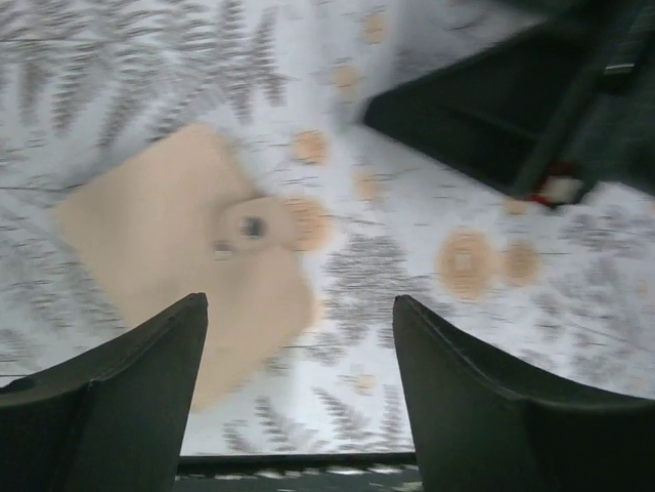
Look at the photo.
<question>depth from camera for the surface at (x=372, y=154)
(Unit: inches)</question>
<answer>Approximately 9.5 inches.</answer>
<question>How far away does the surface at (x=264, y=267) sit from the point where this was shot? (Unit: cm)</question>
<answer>About 21.2 centimeters.</answer>
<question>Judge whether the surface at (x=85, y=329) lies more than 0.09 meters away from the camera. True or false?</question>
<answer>true</answer>
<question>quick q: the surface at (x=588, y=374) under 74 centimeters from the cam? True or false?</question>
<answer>true</answer>
